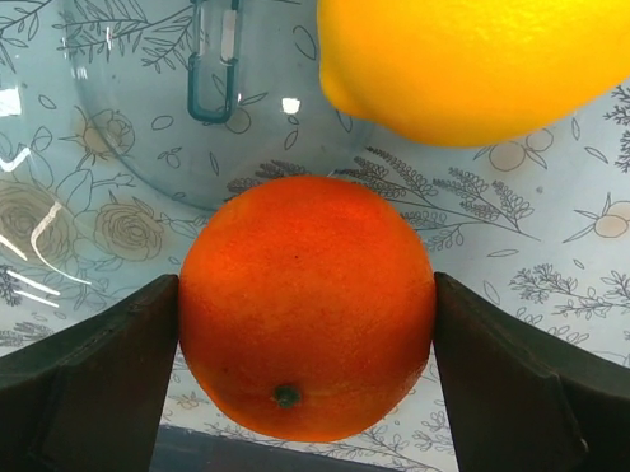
Question: which way from the yellow lemon at pixel <472, 27> is the gripper in the image, left or right?
Answer: left

Question: For a robot that picked up the round orange fruit at pixel <306, 300>, which way would it carry it to reach the yellow lemon at pixel <472, 27>, left or right in the frame?
Answer: right

Question: On the screen, which way vertically is the yellow lemon at pixel <472, 27> from the round orange fruit at pixel <306, 300>? Up or down?
Answer: up

